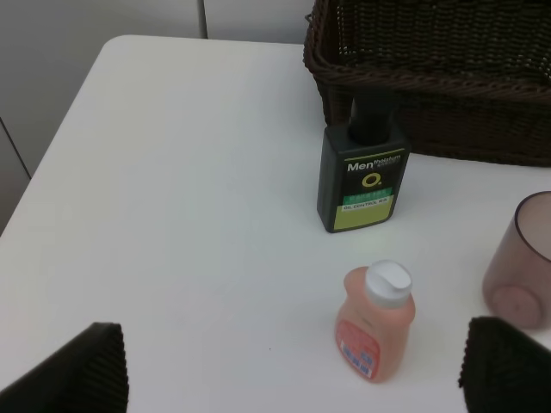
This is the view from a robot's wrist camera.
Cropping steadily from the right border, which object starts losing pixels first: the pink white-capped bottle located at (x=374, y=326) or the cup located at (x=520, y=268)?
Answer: the cup
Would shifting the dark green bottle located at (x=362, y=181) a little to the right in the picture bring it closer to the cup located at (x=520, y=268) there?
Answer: yes
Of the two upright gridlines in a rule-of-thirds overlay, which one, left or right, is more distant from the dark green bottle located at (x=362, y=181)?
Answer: left
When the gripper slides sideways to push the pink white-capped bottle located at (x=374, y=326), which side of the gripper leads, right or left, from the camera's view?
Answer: right
